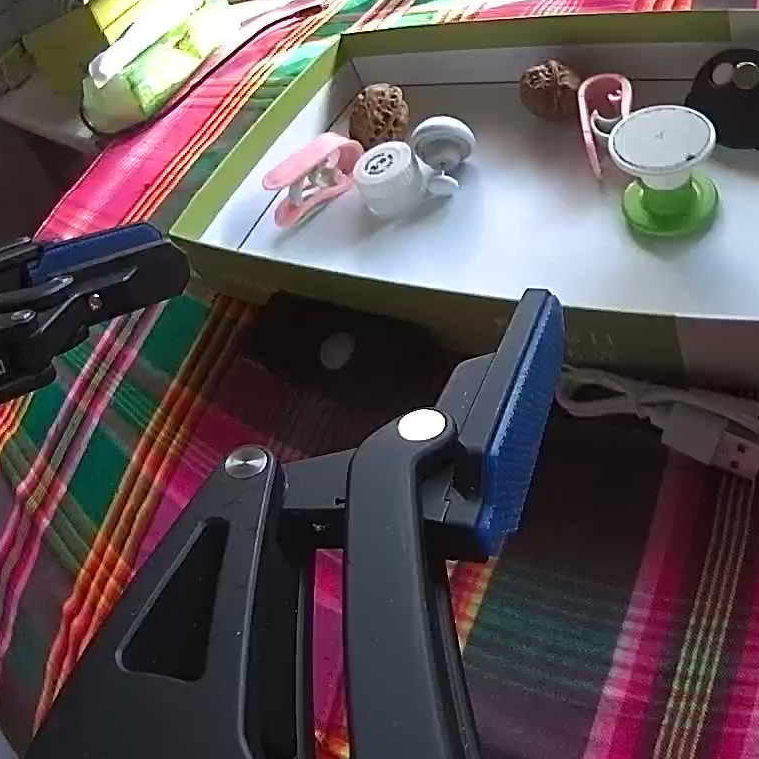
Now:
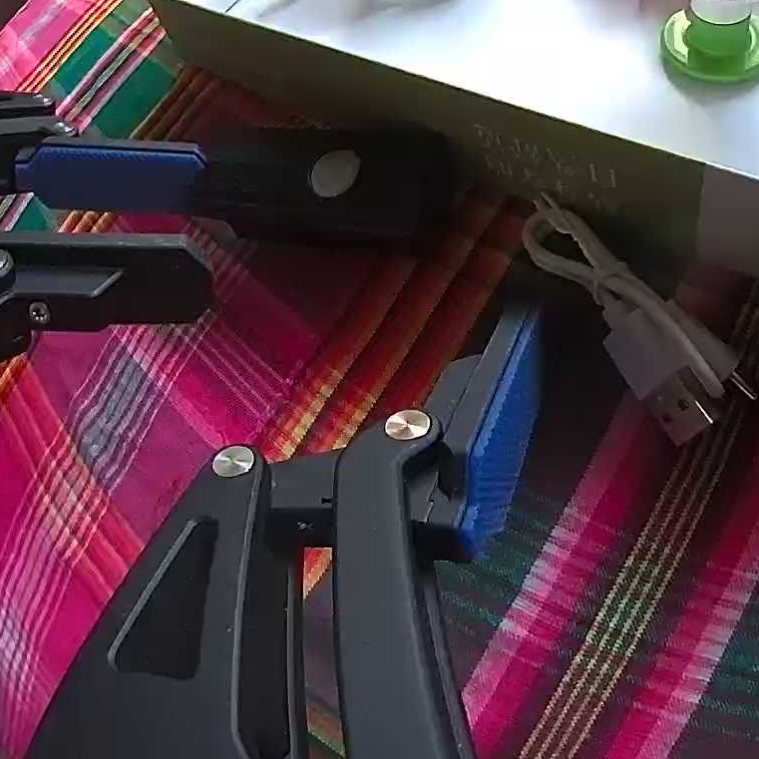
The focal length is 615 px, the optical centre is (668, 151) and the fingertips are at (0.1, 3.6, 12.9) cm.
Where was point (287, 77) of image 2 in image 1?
[313, 298]
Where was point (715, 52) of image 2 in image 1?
[669, 212]
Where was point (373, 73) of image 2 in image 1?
[391, 291]
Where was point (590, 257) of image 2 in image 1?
[621, 389]
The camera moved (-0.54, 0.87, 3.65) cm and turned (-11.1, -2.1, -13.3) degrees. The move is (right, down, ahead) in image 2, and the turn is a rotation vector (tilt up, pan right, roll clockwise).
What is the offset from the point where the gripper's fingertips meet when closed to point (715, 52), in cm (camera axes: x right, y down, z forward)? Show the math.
Match in image 1: (669, 212)
Lens distortion: small
Corrected for the turn = (669, 212) rotated by (11.1, 2.1, 13.3) degrees = (691, 95)
Disparity in y = 95 - 52 = 43 px
Pixels from centre = 95 - 151 = -56 px
Depth = (focal length * move down - pixels from centre * move ahead) / disparity = (615 * 0.87 - (-56) * 3.65) / 43 = (535.05 - (-204.4)) / 43 = 739.45 / 43 = 17.2 cm
Right of the camera = (x - centre x) * depth / focal length = (715 - 668) * 17.2 / 615 = 1.3 cm
Down from the camera = (y - centre y) * depth / focal length = (52 - 151) * 17.2 / 615 = -2.8 cm
From the fingertips = (right, down, depth) - fingertips = (1.3, -2.8, 17.2) - (0.1, 3.6, 12.9) = (1.2, -6.4, 4.3) cm
Between the fingers? no
